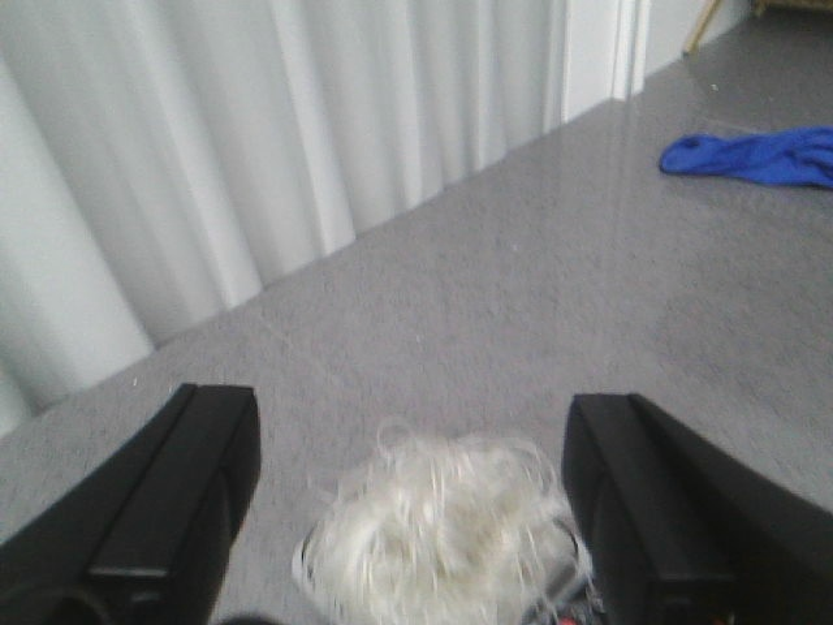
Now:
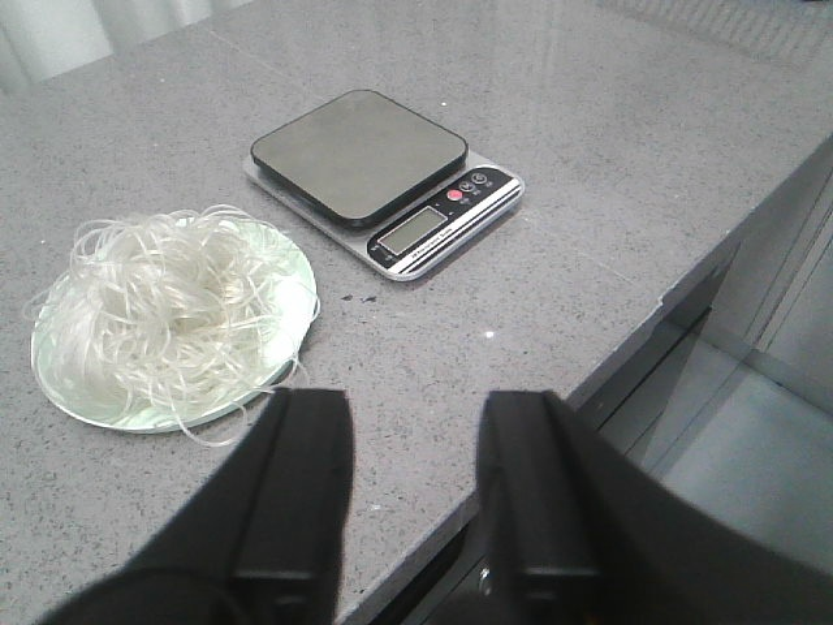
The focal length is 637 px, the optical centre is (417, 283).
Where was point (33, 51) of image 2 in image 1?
[63, 367]
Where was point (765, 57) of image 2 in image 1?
out of view
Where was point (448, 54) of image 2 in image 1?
[527, 348]
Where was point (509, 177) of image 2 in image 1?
hidden
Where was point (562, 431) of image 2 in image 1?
on the gripper
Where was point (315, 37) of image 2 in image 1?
[373, 322]
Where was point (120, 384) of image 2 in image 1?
out of view
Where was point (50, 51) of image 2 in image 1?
[82, 365]
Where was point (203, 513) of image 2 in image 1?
on the gripper
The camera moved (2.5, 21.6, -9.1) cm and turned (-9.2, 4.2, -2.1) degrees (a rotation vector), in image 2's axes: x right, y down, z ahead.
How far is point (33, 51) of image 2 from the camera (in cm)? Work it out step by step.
In image 1: (63, 367)
Lens distortion: small
With the camera's turn undone = (63, 367) rotated by (9.2, -4.2, 2.1) degrees = (1, 251)
Parallax in y = 251 - 51 = 200 px
Pixels from centre = 251 - 283 = -32 px
Depth = (focal length × move down - pixels from centre × move ahead) / parallax = (637 × 21.6 - (-32) × (-9.1)) / 200 = (13759.2 - 291.2) / 200 = 13468 / 200 = 67.3 cm
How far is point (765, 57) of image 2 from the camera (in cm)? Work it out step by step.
In image 1: out of view, so can't triangulate
Depth by eye ≈ 66.0 cm
